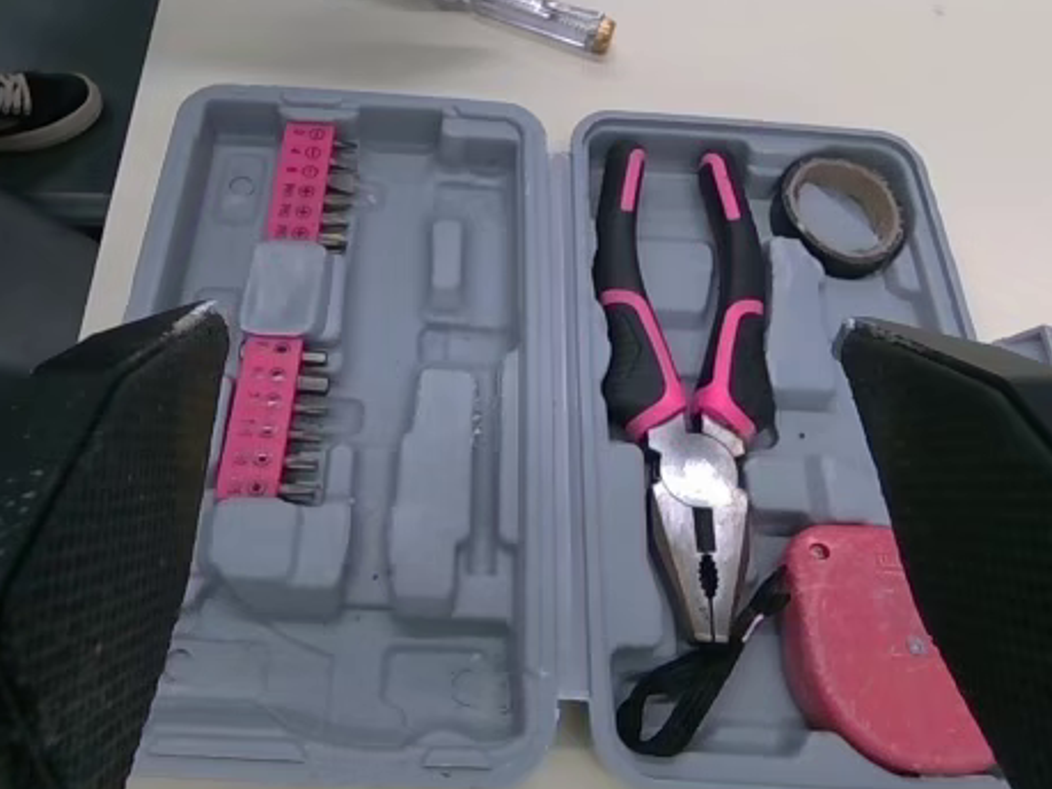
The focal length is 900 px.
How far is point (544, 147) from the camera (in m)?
0.288
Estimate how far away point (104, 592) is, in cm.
6.7
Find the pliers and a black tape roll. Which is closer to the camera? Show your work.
Pliers: at (695, 446), depth ≈ 24.5 cm
Black tape roll: at (819, 170), depth ≈ 29.8 cm
Comparison: 24.5 < 29.8
Closer to the camera: pliers
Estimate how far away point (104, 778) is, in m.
0.068
